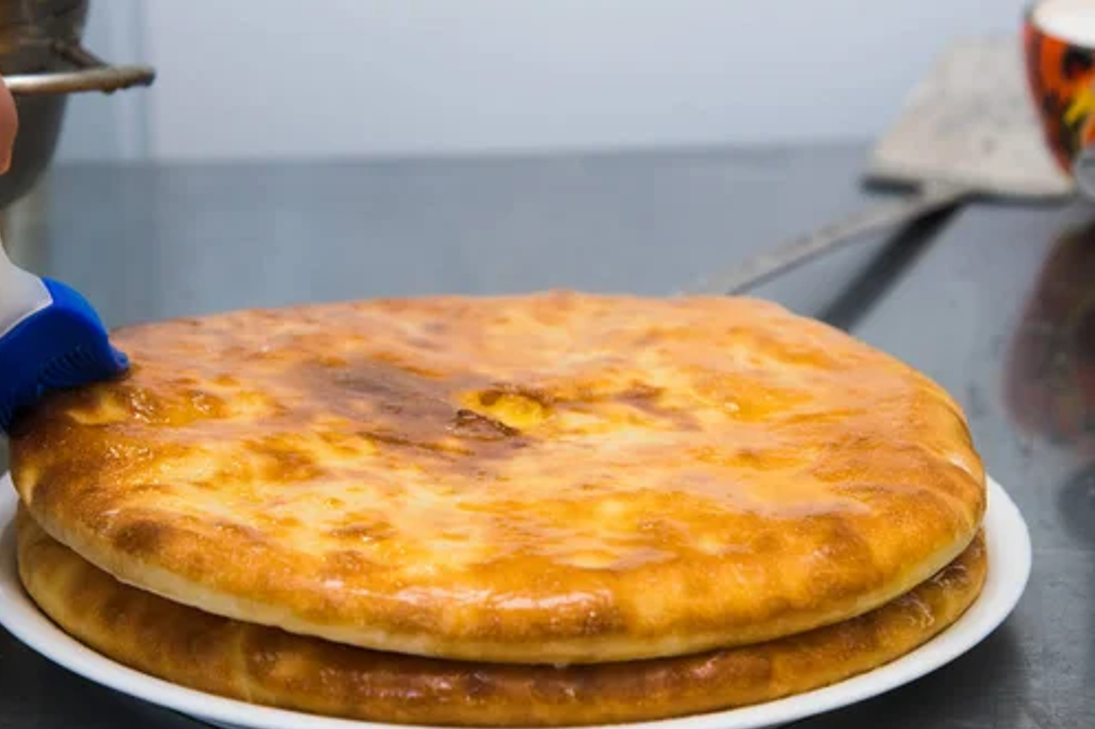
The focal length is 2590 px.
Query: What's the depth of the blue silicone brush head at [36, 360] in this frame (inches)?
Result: 32.9 inches
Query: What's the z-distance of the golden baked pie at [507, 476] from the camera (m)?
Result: 0.810 metres
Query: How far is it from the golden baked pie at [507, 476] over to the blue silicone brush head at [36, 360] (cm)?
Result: 15.8 centimetres
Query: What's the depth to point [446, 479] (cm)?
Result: 80.9 centimetres
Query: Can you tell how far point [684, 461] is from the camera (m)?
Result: 0.822 metres
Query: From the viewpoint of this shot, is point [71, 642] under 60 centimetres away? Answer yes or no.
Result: No
